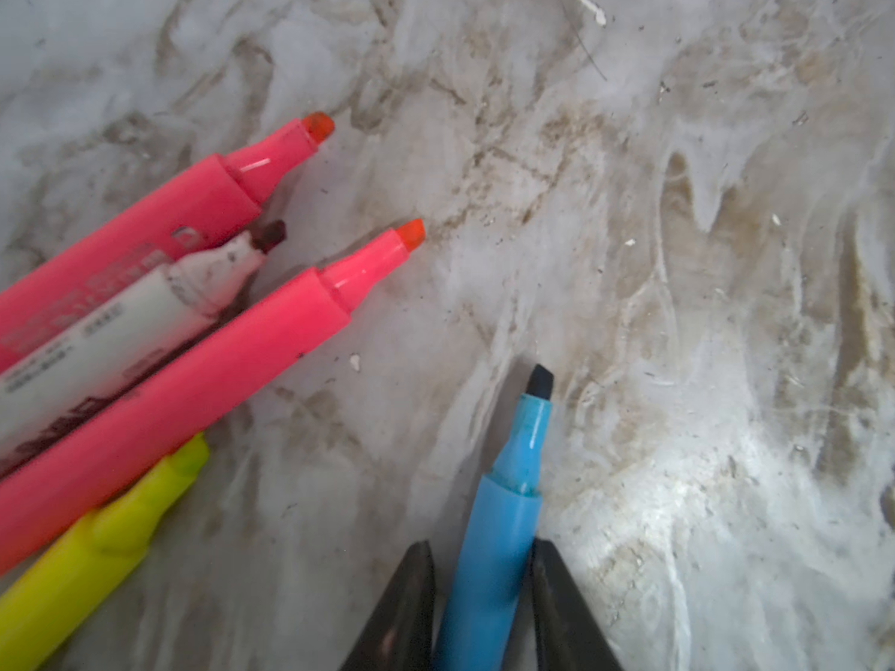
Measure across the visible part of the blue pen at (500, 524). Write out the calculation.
True size ≈ 1.5 cm
Endpoints: (470, 517), (535, 534)
Size in pixels = √((535 - 470)² + (534 - 517)²) = 67 px
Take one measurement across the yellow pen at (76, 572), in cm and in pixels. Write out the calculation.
True size ≈ 1.5 cm
Endpoints: (51, 546), (103, 599)
Size in pixels = √((103 - 51)² + (599 - 546)²) = 74 px
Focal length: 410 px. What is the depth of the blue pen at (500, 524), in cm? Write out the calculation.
Depth = focal length × true size / size in pixels = 410 × 1.5 / 67 = 9.2 cm
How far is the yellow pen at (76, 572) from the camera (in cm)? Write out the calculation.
Depth = focal length × true size / size in pixels = 410 × 1.5 / 74 = 8.3 cm
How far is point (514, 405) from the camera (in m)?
0.10
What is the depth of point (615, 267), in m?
0.11
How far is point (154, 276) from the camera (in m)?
0.09
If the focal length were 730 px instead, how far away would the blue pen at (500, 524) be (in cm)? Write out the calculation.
Depth = focal length × true size / size in pixels = 730 × 1.5 / 67 = 16.3 cm
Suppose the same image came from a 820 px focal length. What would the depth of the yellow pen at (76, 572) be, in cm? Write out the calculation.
Depth = focal length × true size / size in pixels = 820 × 1.5 / 74 = 16.6 cm
